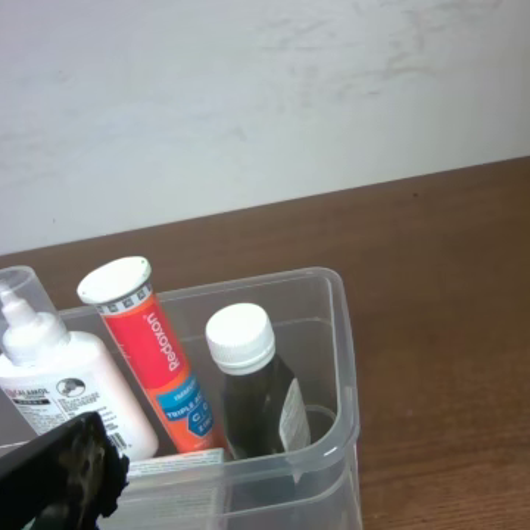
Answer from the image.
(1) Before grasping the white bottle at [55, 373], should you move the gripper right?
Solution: No.
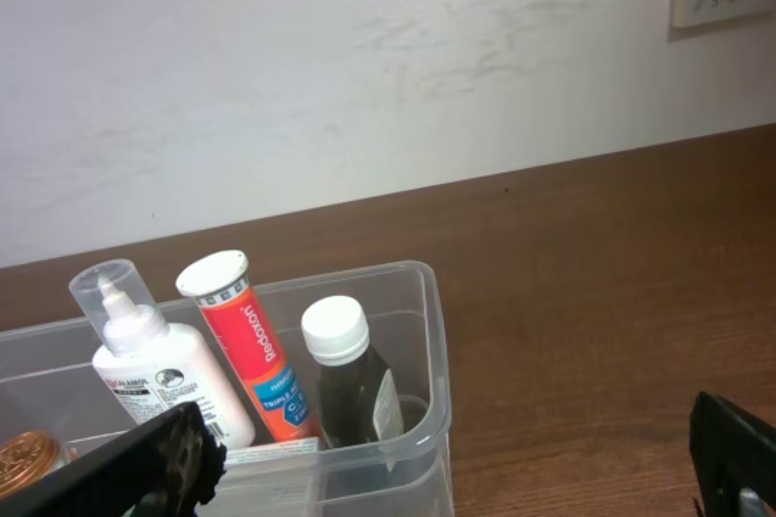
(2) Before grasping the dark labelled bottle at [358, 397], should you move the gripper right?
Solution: No.
